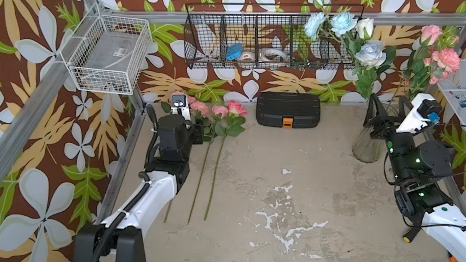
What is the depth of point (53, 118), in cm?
75.4
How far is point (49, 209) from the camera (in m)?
0.74
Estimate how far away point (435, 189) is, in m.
0.60
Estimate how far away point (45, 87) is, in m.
0.70
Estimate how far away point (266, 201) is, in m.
0.96
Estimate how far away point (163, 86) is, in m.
1.20
